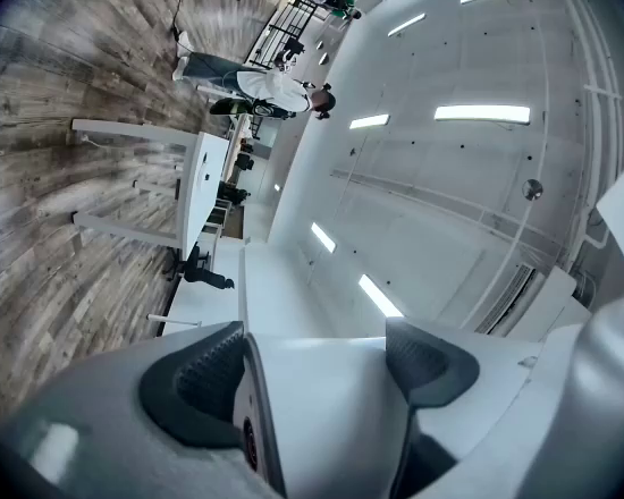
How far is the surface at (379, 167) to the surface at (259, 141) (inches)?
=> 175.7 inches
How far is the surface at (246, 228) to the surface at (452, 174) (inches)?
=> 225.0 inches
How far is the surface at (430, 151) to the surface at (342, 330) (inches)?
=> 147.0 inches
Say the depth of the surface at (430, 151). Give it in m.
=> 2.304 meters
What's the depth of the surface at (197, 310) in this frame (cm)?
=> 270.4 centimeters
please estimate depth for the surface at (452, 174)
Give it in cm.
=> 198.6 centimeters
